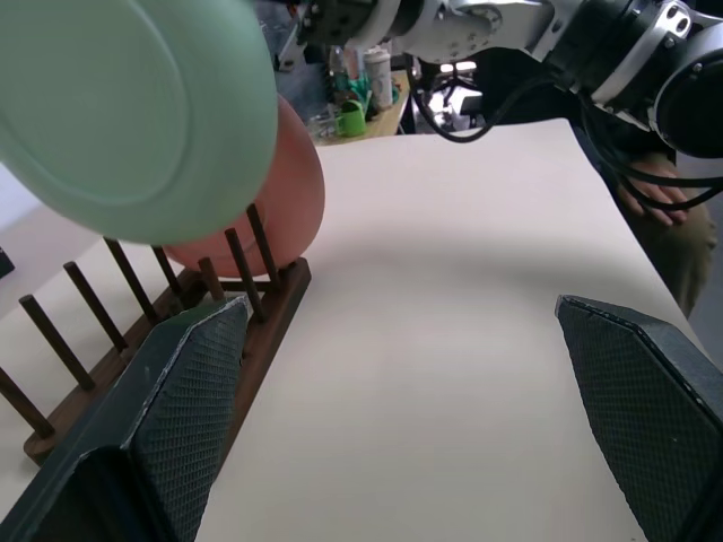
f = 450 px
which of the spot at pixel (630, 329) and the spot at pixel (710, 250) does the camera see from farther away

The spot at pixel (710, 250).

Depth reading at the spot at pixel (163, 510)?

6.1 cm.

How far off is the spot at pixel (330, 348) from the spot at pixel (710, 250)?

86.3 cm.

